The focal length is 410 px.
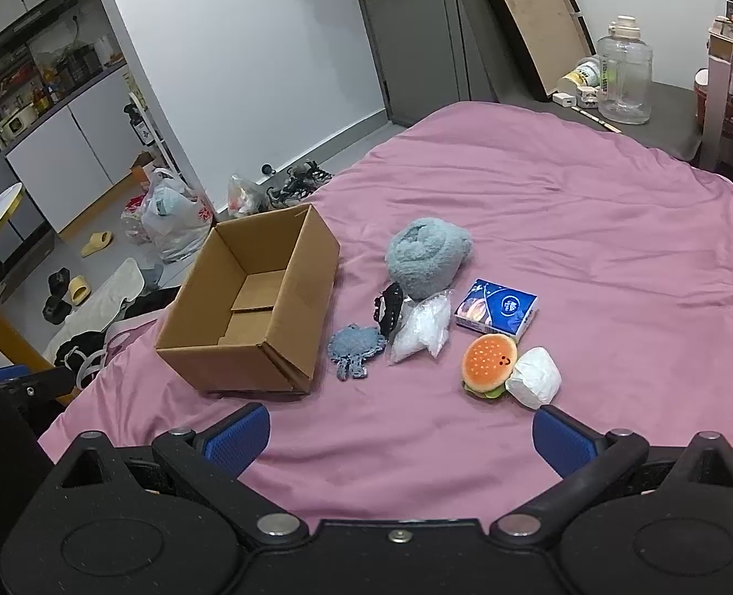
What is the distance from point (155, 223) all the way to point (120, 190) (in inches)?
46.98

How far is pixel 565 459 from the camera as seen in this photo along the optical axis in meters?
0.098

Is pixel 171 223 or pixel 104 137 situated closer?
pixel 171 223

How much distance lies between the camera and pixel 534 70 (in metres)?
0.763

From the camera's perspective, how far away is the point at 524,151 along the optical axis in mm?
602

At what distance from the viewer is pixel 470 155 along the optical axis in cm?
62.7

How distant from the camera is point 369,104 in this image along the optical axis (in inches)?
69.09

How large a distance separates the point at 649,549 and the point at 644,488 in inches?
1.54

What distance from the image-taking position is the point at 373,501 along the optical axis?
32.2 centimetres

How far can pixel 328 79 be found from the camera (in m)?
1.557

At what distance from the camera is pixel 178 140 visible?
1.299 metres

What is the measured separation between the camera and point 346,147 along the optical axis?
1768 mm

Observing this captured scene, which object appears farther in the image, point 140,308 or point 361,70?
point 361,70

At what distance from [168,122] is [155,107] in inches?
3.62

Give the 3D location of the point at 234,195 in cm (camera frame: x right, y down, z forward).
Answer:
(-48.2, -37.1, 141.0)

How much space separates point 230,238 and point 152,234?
1111 mm

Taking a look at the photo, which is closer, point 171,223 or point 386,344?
point 386,344

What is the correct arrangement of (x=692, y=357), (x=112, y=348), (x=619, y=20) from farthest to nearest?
(x=112, y=348) > (x=619, y=20) > (x=692, y=357)

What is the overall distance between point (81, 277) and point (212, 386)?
5.592 feet

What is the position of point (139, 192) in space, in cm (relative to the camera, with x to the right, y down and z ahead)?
(-131.7, -60.4, 205.0)

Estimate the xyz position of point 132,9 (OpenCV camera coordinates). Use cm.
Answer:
(-79.0, -94.1, 92.7)

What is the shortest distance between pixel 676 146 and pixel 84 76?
2943 millimetres

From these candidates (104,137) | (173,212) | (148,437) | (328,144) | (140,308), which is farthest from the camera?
(104,137)
